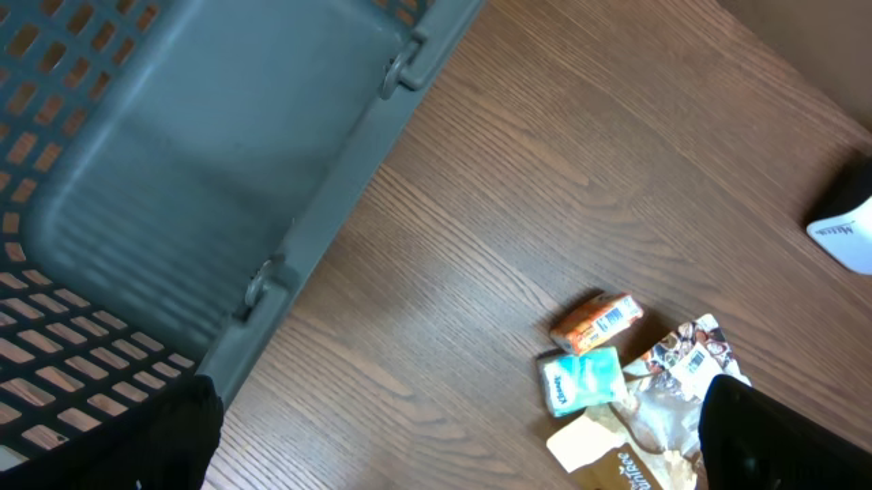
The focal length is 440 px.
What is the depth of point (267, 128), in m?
0.413
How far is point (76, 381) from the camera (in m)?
0.283
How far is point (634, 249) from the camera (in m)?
0.466
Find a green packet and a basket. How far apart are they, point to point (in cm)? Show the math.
Green packet: pixel (582, 379), depth ≈ 42.5 cm
Basket: pixel (205, 115), depth ≈ 40.7 cm
Gap in the image plane ≈ 43.4 cm
Depth gap = 42.5 − 40.7 = 1.8 cm
Straight-line distance = √(gap in the image plane² + depth gap²) = √(43.4² + 1.8²) = 43.4 cm
